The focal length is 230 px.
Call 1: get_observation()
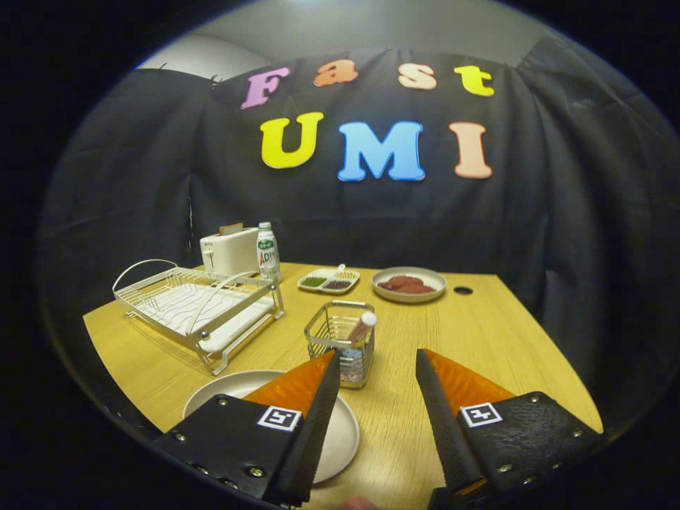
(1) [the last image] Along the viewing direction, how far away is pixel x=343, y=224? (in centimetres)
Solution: 93.7
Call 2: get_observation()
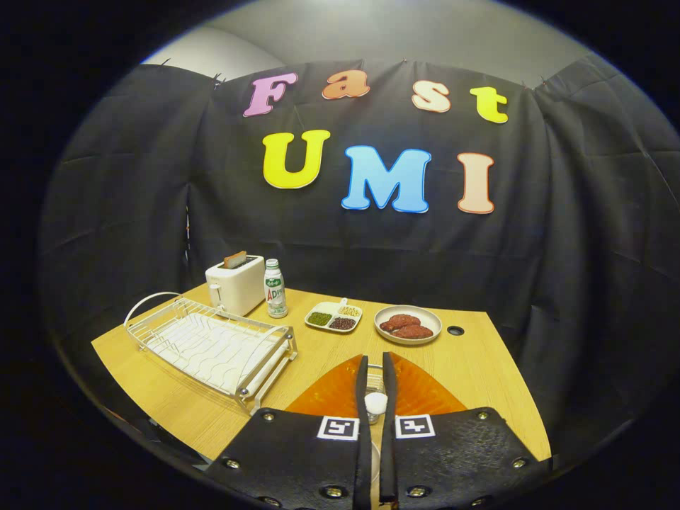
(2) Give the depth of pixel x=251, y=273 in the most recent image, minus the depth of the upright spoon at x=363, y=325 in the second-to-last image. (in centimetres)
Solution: 48.6
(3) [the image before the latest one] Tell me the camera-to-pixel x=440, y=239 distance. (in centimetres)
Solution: 85.8
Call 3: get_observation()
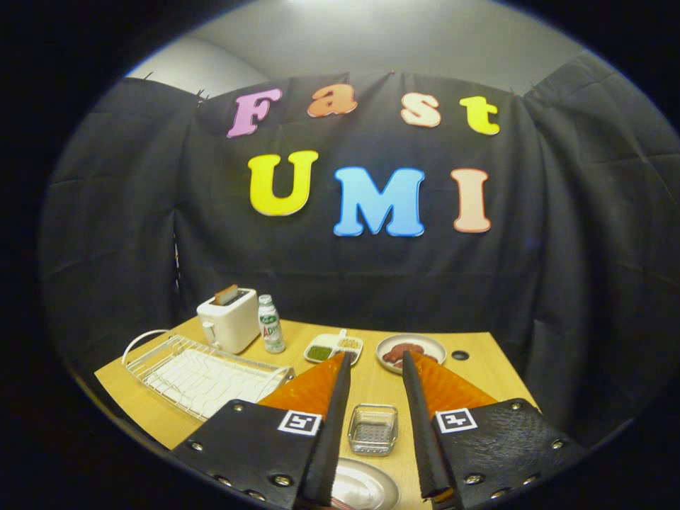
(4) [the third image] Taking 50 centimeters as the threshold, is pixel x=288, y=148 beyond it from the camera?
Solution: yes
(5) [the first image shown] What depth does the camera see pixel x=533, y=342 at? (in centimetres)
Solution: 27.6
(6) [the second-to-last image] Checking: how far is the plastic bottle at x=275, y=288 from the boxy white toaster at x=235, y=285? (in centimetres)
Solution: 12.1
